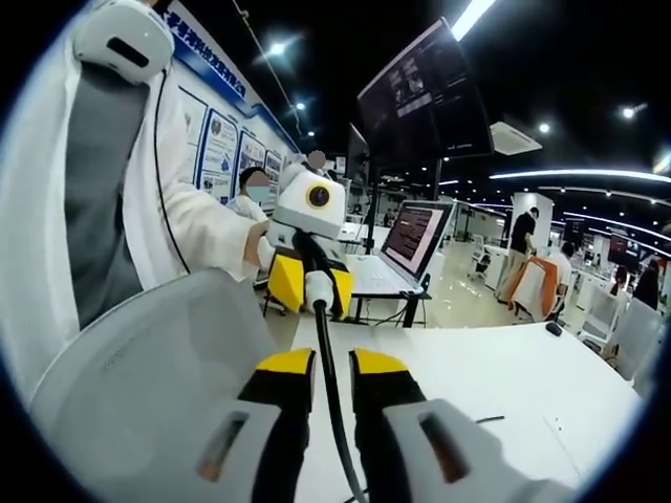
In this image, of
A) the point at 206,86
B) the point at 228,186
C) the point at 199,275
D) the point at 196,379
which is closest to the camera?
the point at 196,379

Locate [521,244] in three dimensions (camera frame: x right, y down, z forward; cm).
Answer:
(277.2, -11.5, 241.0)

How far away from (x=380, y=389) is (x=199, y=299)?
0.285 m

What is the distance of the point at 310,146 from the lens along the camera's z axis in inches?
174.23

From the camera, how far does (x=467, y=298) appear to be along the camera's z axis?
2.813 metres

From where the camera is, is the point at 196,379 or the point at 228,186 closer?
the point at 196,379

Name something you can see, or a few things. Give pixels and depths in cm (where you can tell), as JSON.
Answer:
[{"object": "white gland", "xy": [319, 292], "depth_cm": 13.9}, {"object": "cable", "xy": [331, 389]}]

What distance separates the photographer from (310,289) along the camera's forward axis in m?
0.141

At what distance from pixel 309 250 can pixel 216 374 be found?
232mm

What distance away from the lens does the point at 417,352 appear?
50.1 cm

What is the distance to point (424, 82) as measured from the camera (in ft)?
1.354

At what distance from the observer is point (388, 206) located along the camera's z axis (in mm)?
4343

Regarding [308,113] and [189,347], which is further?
[308,113]

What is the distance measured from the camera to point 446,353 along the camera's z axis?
49.2 centimetres

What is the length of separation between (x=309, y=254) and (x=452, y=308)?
2.782 metres

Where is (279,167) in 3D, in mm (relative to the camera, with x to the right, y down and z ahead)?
(-1019, -1568, 3761)

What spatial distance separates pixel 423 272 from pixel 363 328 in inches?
9.12

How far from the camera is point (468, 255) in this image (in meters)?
4.482
